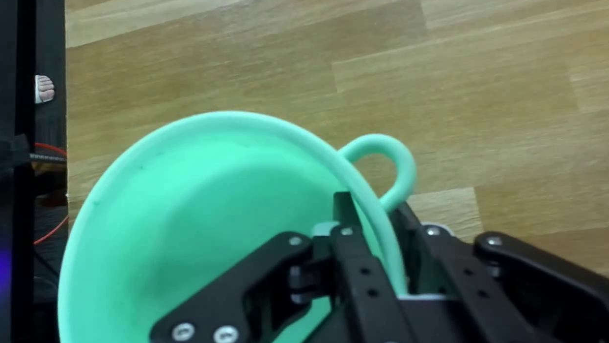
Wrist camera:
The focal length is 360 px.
**Question:** Which is at a greater distance from the camera, point (x=75, y=145) or point (x=401, y=96)?
**Answer:** point (x=75, y=145)

**Question:** does point (x=48, y=243) sit closer to the lens than point (x=471, y=196) does
Yes or no?
**Answer:** no

**Question:** In this photo, does point (x=241, y=251) lie less than 10 inches from the point the shot was taken from? Yes or no?
**Answer:** yes

**Question:** How far is point (x=89, y=27) from me, looking through this camera? [inches] A rough figure will do.
**Answer:** 10 inches

**Question:** So how far is point (x=241, y=251) from point (x=471, y=196)? [inches] A rough figure will do.
**Answer:** 5 inches

**Question:** Kindly provide the distance between point (x=89, y=27) and point (x=263, y=251). [inches] A rough figure will do.
**Answer:** 9 inches

**Question:** distance from camera to point (x=263, y=251)? [inches] A rough figure will do.
**Answer:** 4 inches

**Question:** Work out how far point (x=48, y=243) is from point (x=401, y=96). [inches] A rough figure will do.
**Answer:** 9 inches

